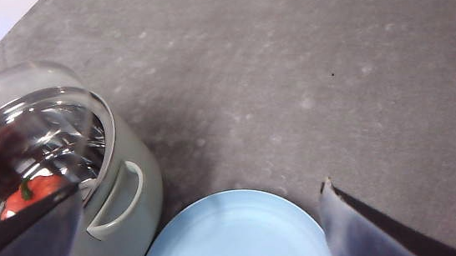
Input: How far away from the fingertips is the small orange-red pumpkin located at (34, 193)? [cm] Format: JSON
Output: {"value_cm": 34.0}
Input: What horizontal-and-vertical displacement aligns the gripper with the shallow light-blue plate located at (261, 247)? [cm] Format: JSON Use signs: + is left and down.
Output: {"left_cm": -6.3, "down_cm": 19.0}
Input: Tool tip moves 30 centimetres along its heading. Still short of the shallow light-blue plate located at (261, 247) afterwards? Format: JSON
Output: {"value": false}
